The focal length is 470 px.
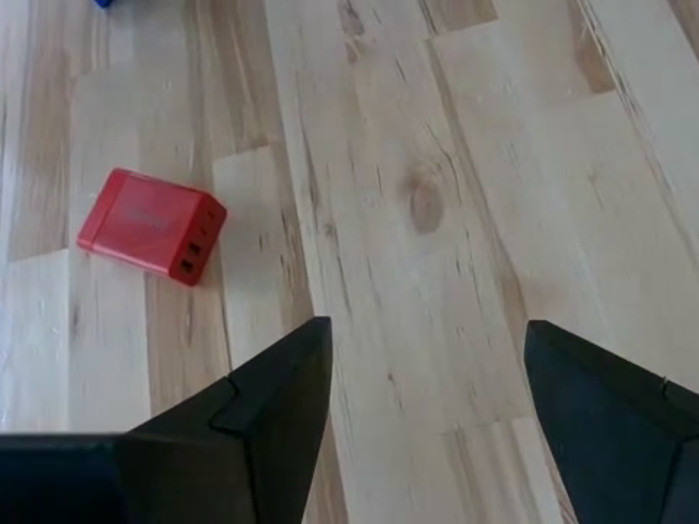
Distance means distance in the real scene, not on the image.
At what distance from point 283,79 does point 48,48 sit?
0.171 metres

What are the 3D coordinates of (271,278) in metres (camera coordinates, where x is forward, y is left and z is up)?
(0.243, 0.039, -0.009)

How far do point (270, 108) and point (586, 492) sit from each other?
0.252m

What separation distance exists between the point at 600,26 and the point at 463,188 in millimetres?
122

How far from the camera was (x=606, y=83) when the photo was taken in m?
0.237

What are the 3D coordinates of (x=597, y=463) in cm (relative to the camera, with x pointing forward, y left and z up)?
(7.3, -4.1, -3.3)

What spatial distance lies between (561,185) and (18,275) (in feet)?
0.975

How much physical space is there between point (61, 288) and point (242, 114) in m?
0.138

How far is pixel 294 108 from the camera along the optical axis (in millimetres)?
273

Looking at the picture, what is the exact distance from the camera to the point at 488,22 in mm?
264

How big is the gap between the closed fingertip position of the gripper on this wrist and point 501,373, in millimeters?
113

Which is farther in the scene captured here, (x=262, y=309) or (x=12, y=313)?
(x=12, y=313)

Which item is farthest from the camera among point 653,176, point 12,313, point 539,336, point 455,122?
point 12,313

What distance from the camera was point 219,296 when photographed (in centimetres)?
24.6

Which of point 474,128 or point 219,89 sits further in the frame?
point 219,89

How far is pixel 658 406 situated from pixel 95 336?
0.260 meters

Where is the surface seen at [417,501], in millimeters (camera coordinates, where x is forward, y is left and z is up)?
(197, -29, -102)

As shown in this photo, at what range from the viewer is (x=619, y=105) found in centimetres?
23.2

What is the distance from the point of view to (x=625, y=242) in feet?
0.690

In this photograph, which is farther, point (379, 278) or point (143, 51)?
point (143, 51)

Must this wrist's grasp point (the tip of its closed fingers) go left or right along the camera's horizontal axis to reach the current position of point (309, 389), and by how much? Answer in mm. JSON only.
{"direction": "left", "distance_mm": 26}

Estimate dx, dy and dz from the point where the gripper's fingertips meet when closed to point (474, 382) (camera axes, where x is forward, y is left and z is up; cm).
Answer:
(9.8, -3.7, -3.4)

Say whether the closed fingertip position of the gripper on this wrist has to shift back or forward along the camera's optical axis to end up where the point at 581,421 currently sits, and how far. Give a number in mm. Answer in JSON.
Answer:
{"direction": "back", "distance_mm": 30}

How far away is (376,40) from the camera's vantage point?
276 millimetres

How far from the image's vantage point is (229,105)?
0.283 meters

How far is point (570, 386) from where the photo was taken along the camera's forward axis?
8.2 centimetres

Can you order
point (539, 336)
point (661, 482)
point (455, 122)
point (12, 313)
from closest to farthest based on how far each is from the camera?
1. point (661, 482)
2. point (539, 336)
3. point (455, 122)
4. point (12, 313)
